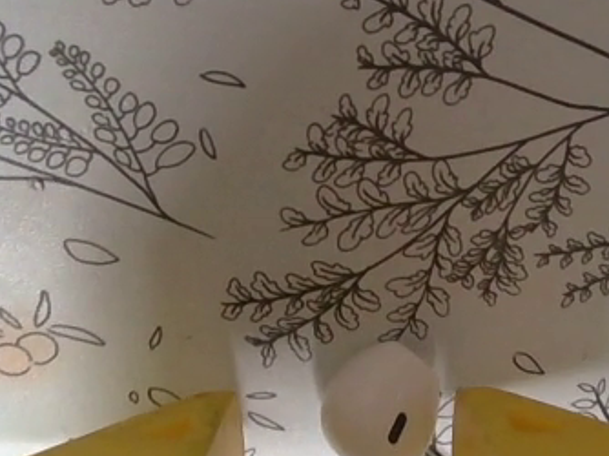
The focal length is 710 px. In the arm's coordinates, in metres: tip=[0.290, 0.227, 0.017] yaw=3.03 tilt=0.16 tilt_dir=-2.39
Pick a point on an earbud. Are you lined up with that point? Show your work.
Earbud: pixel (378, 416)
Going straight down, the gripper lands at: (349, 422)
Offset right in the image ≈ 0.003 m
Offset up in the image ≈ 0.001 m
Image right, in the arm's axes = (cos(yaw), sin(yaw)) = (cos(3.03), sin(3.03)) = (-0.994, 0.111)
Image up, in the arm's axes = (-sin(yaw), cos(yaw)) = (-0.111, -0.994)
Move = offset right × image right + offset up × image up = 0.003 × (-0.994, 0.111) + 0.001 × (-0.111, -0.994) = (-0.003, -0.001) m
New position = tip + move = (0.290, 0.227) + (-0.003, -0.001) = (0.287, 0.226) m
Length of the move = √((-0.003)² + (-0.001)²) = 0.003 m
Lined up (within 0.02 m)? 0.003 < 0.02, so yes
